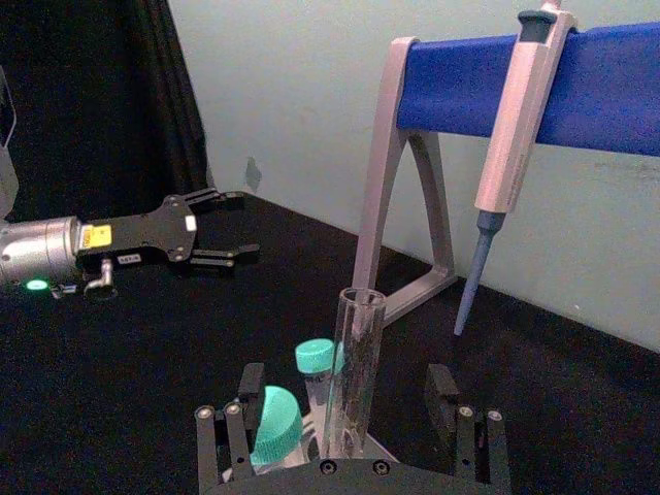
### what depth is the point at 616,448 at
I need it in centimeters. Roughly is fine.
28 cm.

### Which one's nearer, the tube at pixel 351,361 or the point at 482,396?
The tube at pixel 351,361.

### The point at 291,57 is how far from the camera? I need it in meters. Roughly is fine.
0.62 m.

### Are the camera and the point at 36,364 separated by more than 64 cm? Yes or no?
No.

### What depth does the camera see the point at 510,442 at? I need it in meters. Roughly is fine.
0.30 m.

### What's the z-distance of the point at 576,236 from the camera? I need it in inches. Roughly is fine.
15 in.

